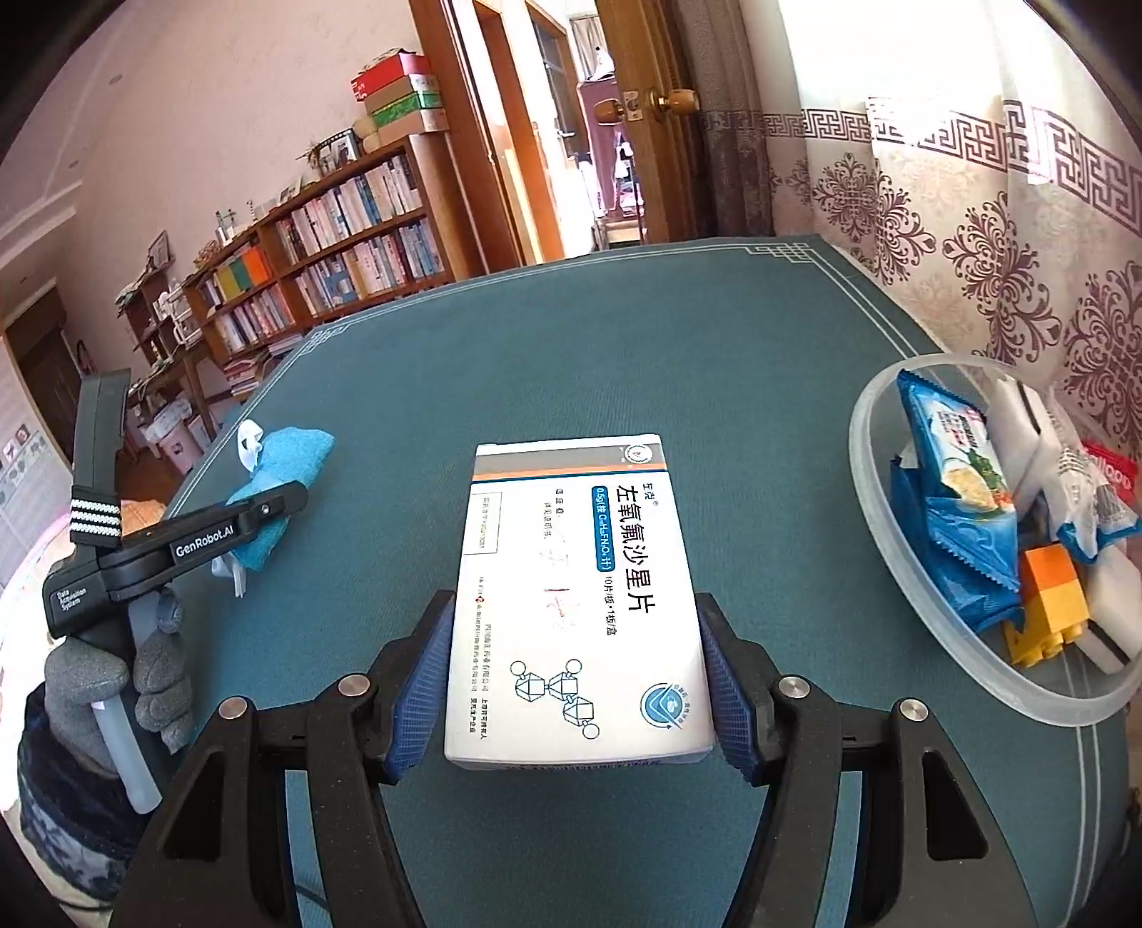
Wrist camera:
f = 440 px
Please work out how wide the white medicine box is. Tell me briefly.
I'd estimate 61mm.
